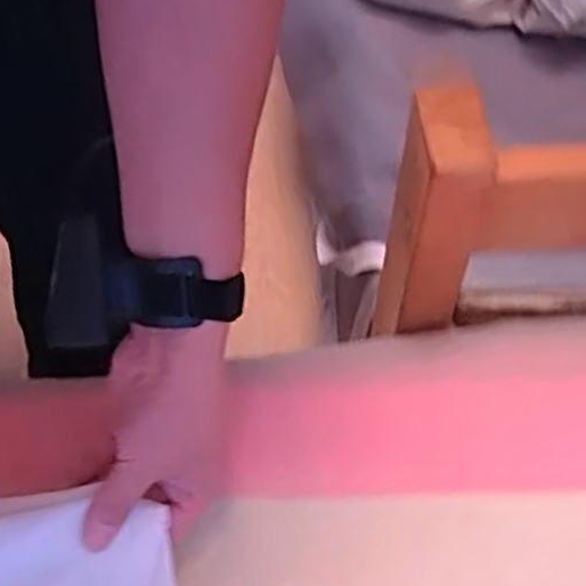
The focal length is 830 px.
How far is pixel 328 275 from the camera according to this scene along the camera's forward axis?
992 millimetres

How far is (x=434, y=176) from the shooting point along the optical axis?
0.50m

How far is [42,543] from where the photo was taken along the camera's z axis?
44.9 cm

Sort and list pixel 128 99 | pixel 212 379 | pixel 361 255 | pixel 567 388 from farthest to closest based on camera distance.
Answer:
pixel 361 255 > pixel 567 388 > pixel 212 379 > pixel 128 99

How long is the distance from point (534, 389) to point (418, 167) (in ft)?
0.63

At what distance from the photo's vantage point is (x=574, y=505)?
0.54 m

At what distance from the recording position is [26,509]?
44.7cm

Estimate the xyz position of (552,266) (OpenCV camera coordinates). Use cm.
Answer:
(22.8, -2.2, 72.6)

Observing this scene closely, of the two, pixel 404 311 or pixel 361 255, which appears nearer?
pixel 404 311

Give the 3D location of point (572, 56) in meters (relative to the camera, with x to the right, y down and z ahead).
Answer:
(0.292, -0.244, 0.876)

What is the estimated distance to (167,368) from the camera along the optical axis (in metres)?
0.44

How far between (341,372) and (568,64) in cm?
46.8

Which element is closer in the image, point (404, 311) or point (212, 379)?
point (212, 379)

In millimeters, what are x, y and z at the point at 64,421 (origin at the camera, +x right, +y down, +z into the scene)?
(-146, 83, 532)

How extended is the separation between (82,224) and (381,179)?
41.2cm

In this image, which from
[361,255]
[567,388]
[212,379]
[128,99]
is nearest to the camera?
[128,99]

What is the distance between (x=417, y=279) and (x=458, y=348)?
0.09 metres

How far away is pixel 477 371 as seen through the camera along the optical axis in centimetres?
62.1

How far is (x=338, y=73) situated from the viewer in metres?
0.87

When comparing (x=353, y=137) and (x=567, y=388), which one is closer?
(x=567, y=388)

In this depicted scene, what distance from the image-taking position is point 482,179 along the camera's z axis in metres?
0.50

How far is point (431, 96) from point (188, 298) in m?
0.21

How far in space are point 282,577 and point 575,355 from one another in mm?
270
